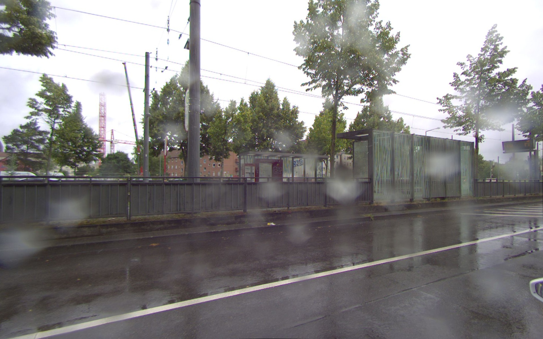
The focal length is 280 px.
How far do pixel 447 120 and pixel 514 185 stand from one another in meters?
5.76

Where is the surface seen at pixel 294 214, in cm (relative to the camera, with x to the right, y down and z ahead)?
(62, 123, 833)

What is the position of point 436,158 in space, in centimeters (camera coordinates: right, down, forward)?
(731, -55, 1248)

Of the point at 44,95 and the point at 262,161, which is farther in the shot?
the point at 262,161

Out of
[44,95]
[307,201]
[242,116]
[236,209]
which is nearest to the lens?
[236,209]

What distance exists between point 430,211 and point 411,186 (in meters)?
1.16

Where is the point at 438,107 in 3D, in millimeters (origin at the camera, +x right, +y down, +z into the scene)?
(9511, -3558, 16079)

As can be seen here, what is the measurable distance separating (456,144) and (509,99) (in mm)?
3314

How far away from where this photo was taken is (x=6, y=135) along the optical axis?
74183 millimetres

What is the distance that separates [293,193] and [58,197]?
5725mm

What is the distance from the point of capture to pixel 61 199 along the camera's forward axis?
563 centimetres

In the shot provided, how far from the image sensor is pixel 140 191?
632 centimetres

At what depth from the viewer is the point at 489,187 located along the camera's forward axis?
1481cm

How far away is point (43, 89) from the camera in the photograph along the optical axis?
14.3m

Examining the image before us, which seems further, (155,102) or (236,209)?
(155,102)

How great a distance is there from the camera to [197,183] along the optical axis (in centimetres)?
703

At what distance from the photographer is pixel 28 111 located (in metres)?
14.4

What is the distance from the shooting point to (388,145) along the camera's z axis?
35.5 ft

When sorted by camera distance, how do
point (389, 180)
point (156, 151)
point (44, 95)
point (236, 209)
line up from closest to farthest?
1. point (236, 209)
2. point (389, 180)
3. point (44, 95)
4. point (156, 151)

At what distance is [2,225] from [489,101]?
18182mm

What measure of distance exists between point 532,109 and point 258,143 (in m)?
23.8

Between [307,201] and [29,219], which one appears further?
[307,201]

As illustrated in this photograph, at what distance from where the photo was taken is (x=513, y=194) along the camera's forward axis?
52.2ft
